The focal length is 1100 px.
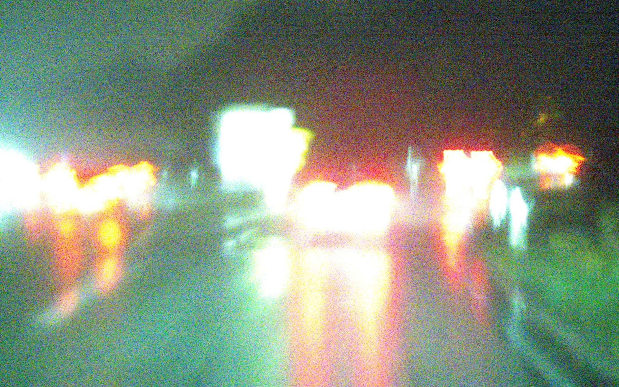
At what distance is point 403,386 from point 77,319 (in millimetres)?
4180

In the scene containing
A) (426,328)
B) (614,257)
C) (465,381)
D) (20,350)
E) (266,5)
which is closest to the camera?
(465,381)

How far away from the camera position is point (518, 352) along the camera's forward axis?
29.7 ft

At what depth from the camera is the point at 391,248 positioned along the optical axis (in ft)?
68.7

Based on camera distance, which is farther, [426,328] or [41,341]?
[426,328]

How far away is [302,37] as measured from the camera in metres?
41.7

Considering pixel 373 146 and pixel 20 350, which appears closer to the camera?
pixel 20 350

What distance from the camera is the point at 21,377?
7682mm

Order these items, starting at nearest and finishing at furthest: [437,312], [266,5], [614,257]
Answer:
[437,312]
[614,257]
[266,5]

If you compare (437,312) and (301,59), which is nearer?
(437,312)

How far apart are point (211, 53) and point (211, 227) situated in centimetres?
657

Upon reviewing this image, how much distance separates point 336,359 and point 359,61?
111ft

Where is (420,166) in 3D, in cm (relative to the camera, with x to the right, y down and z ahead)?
(613, -127, 6012)

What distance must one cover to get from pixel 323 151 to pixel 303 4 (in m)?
5.55

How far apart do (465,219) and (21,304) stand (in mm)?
37198

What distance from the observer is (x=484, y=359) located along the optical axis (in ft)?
28.8

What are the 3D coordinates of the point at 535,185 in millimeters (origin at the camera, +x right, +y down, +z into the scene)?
(4091, -78, 19807)

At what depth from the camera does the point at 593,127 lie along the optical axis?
1512 inches

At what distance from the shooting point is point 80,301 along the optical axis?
1184 centimetres

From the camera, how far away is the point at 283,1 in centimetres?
4172

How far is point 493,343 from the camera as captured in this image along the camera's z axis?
950 cm

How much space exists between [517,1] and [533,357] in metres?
29.9

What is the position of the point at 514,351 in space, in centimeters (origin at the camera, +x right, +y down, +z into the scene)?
(172, 133, 918)
